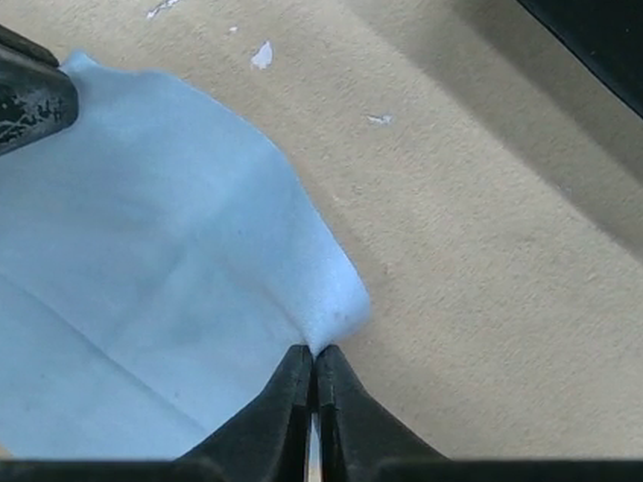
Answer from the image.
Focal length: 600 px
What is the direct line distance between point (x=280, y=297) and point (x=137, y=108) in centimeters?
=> 5.7 cm
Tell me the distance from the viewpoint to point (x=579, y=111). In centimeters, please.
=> 16.7 cm
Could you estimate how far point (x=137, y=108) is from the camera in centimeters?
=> 14.6 cm
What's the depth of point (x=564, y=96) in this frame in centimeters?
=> 16.7 cm
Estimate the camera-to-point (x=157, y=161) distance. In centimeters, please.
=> 14.9 cm
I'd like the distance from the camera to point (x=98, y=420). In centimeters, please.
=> 16.9 cm
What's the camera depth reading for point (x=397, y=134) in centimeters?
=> 17.1 cm
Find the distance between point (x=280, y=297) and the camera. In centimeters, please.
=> 14.9 cm
